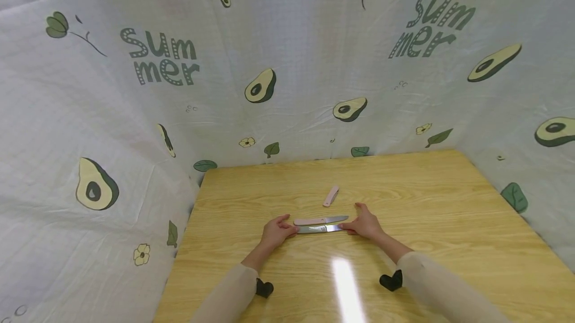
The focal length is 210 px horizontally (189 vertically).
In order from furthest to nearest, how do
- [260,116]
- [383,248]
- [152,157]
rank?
[260,116], [152,157], [383,248]

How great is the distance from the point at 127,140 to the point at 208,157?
1.143 ft

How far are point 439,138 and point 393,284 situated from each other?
1.937ft

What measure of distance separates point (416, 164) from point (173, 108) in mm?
843

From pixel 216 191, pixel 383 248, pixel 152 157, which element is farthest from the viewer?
pixel 216 191

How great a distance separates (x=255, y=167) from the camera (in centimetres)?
84.0

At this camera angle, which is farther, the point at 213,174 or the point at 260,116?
the point at 213,174

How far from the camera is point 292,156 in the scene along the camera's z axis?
0.808m

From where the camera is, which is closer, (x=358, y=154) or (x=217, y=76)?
(x=217, y=76)

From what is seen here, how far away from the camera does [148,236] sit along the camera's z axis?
0.496m

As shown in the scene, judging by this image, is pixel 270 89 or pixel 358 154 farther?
pixel 358 154

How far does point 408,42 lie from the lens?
0.466m

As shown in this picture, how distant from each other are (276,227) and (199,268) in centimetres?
25.1

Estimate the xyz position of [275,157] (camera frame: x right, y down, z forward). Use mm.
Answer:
(-47, -18, 819)

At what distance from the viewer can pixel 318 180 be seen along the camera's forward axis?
2.472 ft

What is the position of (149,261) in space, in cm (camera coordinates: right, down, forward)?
(-33.7, 27.1, 50.3)

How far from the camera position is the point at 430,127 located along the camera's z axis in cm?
69.0

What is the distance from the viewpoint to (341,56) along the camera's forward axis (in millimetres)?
484

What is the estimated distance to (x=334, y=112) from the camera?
24.99 inches

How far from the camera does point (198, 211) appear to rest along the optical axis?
712mm

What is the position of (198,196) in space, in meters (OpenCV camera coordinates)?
(-0.328, 0.143, 0.760)

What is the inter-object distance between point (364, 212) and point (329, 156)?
30.6cm

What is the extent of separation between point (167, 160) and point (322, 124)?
1.591 feet
